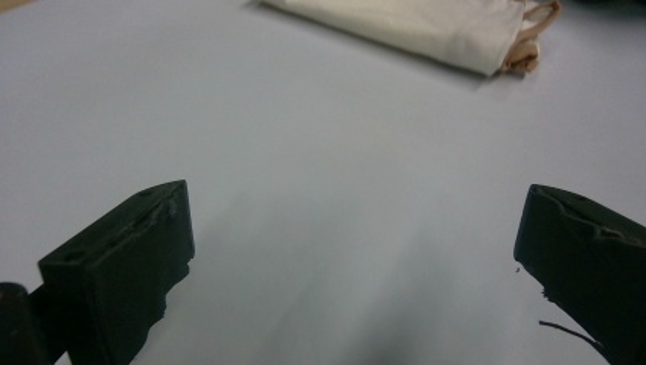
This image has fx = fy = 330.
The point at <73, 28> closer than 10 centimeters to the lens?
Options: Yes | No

No

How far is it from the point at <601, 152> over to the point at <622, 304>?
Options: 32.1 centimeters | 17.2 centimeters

17.2 centimeters

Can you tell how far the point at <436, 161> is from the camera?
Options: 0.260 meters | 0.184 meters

0.184 meters

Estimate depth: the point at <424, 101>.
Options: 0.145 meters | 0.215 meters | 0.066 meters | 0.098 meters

0.215 meters

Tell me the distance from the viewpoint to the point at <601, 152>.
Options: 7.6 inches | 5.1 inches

7.6 inches

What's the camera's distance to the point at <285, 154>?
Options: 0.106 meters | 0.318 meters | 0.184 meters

0.184 meters

